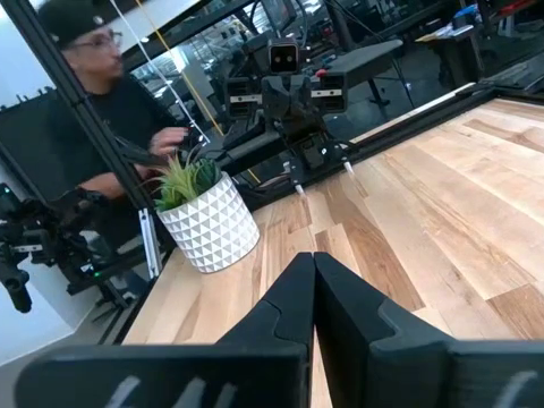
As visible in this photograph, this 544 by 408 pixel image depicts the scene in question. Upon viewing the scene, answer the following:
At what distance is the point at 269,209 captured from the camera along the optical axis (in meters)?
0.76

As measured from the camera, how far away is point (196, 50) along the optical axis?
3591 mm

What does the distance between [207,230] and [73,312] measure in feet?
10.12

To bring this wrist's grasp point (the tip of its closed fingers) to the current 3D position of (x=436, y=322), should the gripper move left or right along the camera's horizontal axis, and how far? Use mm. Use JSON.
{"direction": "right", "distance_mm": 126}

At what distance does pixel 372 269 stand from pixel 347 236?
3.82 inches

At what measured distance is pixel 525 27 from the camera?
2.29 m

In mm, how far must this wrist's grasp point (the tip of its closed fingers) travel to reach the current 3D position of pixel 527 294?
265

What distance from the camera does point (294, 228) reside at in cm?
61.1

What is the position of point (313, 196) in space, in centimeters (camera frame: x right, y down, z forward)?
(7.9, -1.4, 69.5)

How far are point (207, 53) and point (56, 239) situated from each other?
10.636ft

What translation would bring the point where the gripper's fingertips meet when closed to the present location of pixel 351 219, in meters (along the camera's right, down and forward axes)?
(0.106, 0.003, 0.433)

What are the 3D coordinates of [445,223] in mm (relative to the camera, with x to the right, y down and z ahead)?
(200, 23, 417)

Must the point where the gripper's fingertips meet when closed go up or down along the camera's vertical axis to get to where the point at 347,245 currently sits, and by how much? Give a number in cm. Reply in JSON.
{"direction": "down", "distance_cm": 3.5}

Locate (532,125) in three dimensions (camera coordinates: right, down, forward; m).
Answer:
(0.381, -0.115, 0.525)

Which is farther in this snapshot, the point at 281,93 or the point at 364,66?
the point at 364,66

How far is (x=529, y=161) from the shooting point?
44.4 centimetres

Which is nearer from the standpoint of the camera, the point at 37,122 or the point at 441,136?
the point at 441,136

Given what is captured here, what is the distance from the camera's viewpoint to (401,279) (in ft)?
1.22

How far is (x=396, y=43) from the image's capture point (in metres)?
1.06

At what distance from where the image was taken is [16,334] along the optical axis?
3.04m

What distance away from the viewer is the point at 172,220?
1.892 feet

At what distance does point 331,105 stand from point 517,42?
232.1cm

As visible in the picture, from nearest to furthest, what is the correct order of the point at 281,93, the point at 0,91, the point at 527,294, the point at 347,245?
the point at 527,294, the point at 347,245, the point at 281,93, the point at 0,91

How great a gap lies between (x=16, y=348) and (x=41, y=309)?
18.21 inches

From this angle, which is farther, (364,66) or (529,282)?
(364,66)

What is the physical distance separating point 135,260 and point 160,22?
331.4cm

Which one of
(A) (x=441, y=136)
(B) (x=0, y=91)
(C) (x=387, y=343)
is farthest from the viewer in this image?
(B) (x=0, y=91)
